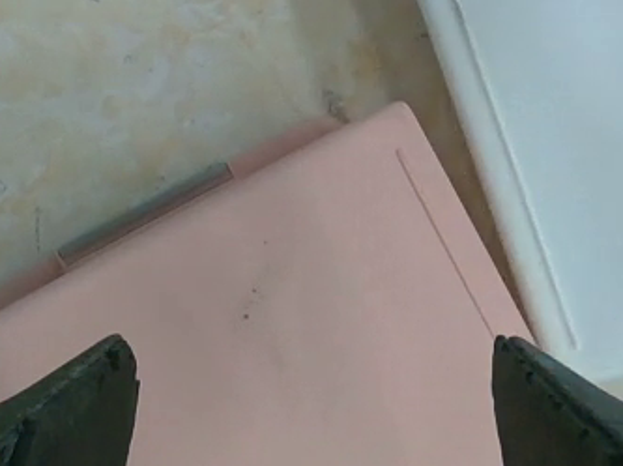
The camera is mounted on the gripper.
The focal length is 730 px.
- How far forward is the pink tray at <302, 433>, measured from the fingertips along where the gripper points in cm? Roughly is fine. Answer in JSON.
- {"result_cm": 3}
